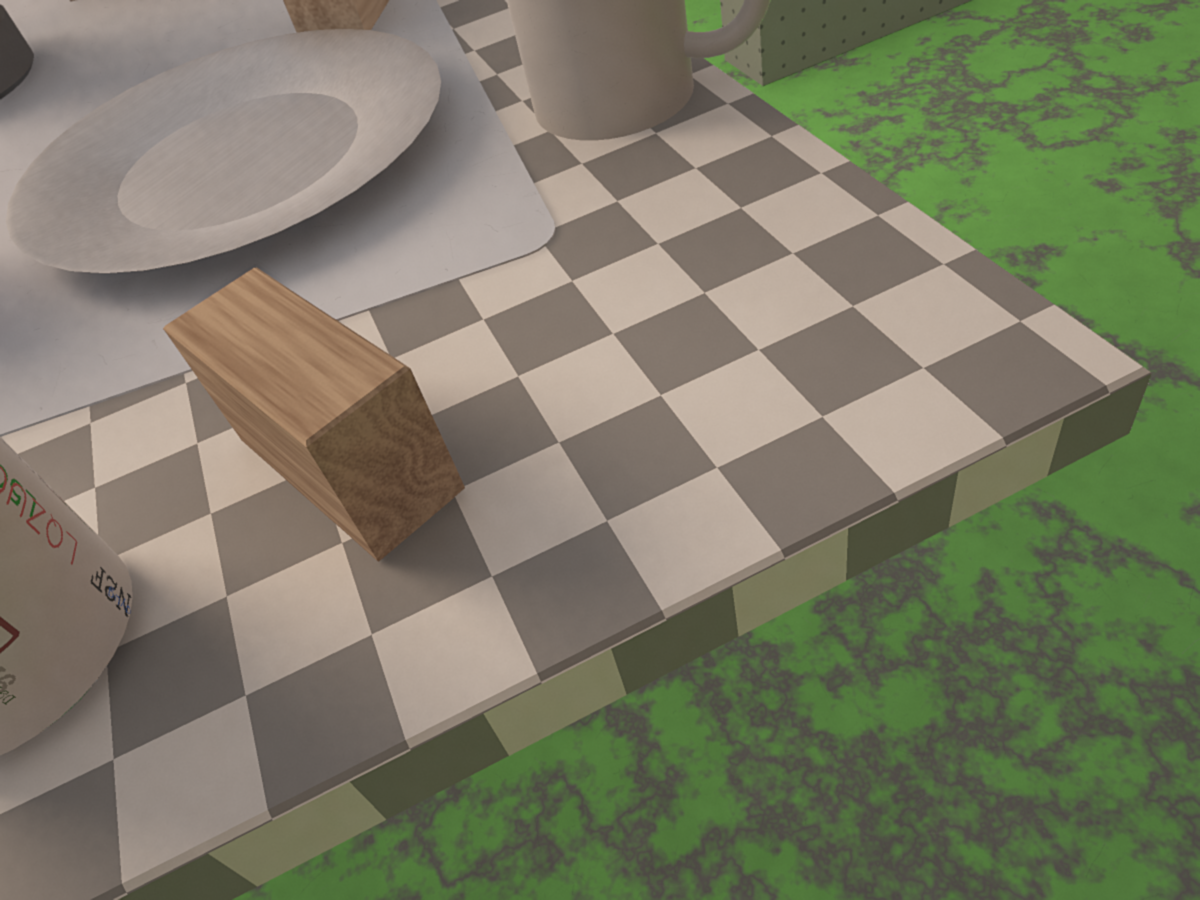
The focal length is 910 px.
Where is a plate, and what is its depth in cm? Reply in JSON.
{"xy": [223, 150], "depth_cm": 42.8}
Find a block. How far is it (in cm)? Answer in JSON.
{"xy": [321, 408], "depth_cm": 22.3}
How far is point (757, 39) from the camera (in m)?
1.636
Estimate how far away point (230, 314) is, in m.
0.257
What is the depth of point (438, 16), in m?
0.499
